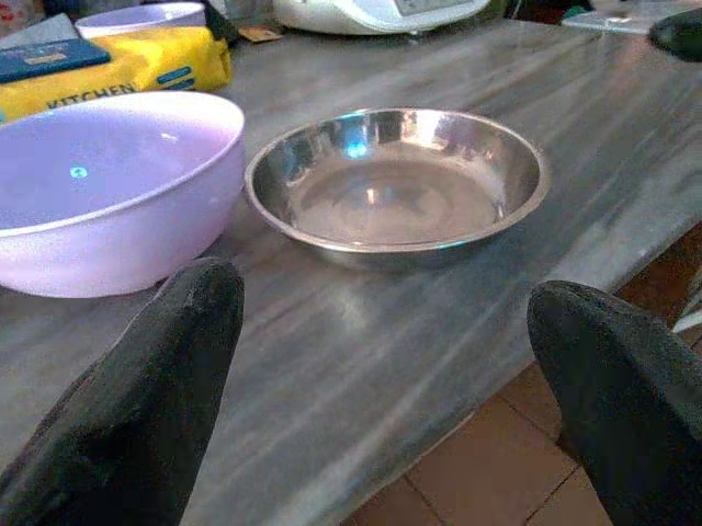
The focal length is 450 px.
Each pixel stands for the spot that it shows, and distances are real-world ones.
Operator: How far from point (671, 209) is point (676, 361)?
Robot: 0.210 m
Operator: Work out which of point (491, 50) and point (676, 361) is closer to the camera.
Robot: point (676, 361)
Operator: Please report the distance between the lens and point (10, 183).
Robot: 0.211 m
Operator: Which one's nearer, point (57, 332) or point (558, 169)?
Robot: point (57, 332)
Operator: Need depth of point (357, 166) from the camera.
Robot: 0.271 m
